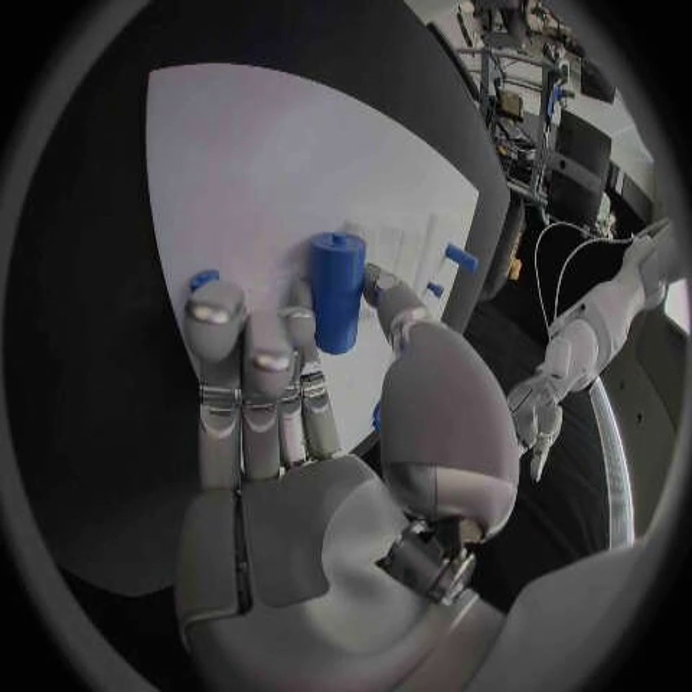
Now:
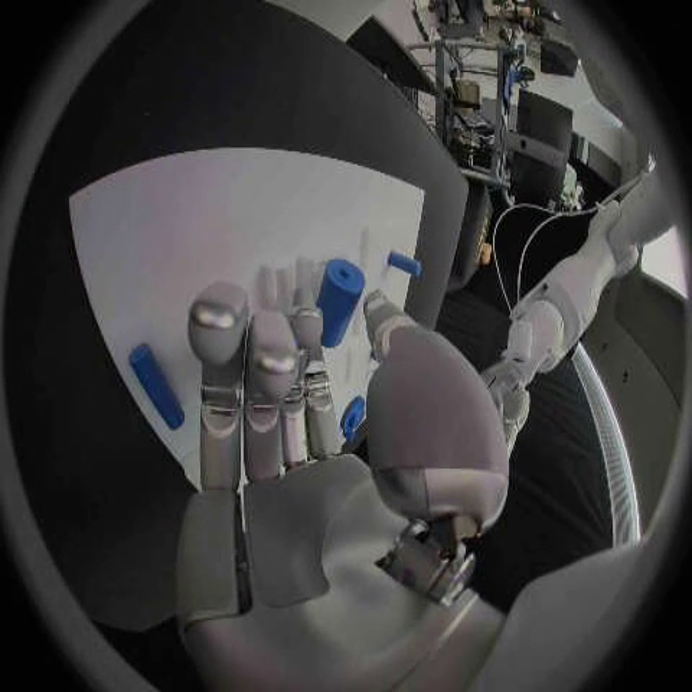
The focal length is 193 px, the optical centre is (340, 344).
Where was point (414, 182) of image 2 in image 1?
[469, 178]
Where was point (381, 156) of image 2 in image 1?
[448, 144]
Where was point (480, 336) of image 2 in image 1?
[502, 352]
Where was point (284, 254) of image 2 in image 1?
[361, 214]
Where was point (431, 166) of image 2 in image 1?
[484, 167]
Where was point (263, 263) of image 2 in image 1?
[340, 216]
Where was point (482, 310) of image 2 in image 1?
[505, 326]
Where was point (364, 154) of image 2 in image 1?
[436, 138]
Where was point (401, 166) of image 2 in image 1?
[462, 159]
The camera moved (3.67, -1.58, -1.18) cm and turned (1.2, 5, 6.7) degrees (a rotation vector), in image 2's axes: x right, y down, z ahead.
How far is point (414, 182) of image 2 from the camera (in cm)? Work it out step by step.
Match in image 1: (469, 178)
Lens distortion: too large to triangulate
Estimated depth ~ 22.4 cm
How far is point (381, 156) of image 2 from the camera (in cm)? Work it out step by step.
Match in image 1: (448, 144)
Lens distortion: too large to triangulate
Estimated depth ~ 16.3 cm
